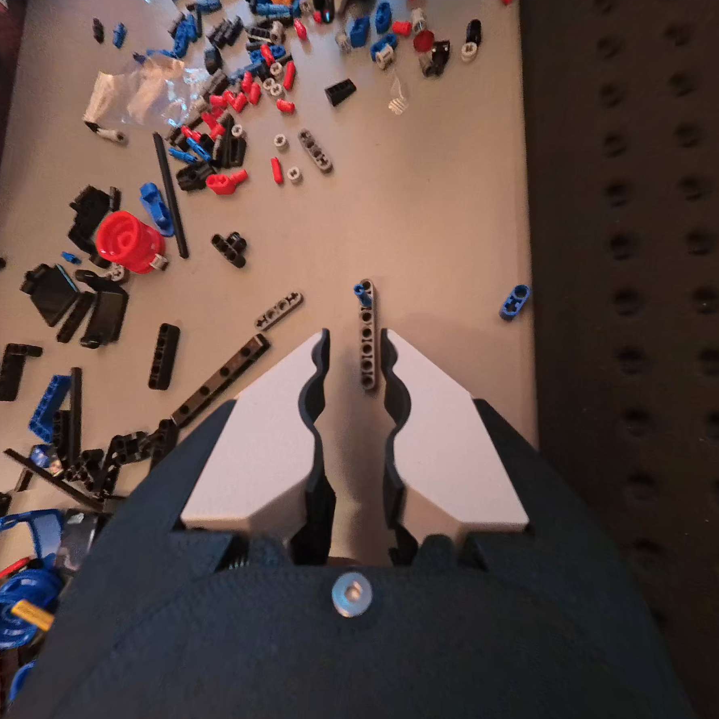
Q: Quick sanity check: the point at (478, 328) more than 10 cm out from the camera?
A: yes
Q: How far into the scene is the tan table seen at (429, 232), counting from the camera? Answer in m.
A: 0.167 m
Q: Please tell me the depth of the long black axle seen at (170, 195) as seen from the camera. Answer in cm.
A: 20.8 cm
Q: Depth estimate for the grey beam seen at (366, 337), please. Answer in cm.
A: 16.3 cm
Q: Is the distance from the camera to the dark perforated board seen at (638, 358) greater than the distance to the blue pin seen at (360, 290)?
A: no
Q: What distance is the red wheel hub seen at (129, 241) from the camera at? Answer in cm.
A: 20.1 cm
